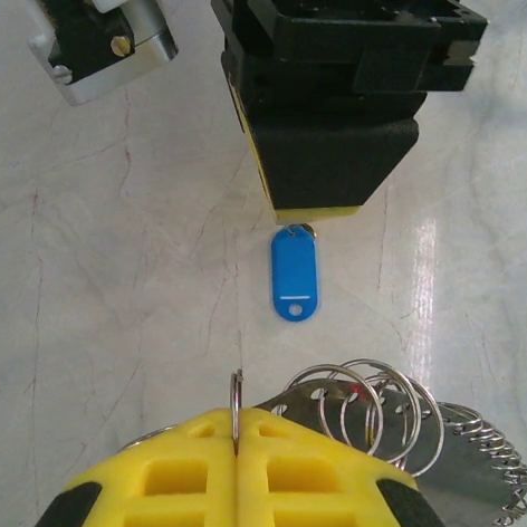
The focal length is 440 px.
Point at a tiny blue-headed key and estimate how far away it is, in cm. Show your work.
Position in the image: (293, 254)
Opposite edges: (272, 274), (316, 272)
Size in the image = √((316 - 272)² + (274 - 272)²) = 44 px
Real size ≈ 2.2 cm
Depth = focal length · real size / size in the image = 440 · 2.2 / 44 = 22.0 cm
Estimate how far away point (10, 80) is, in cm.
25.3
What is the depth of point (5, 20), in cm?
26.5
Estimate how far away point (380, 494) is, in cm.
6.1
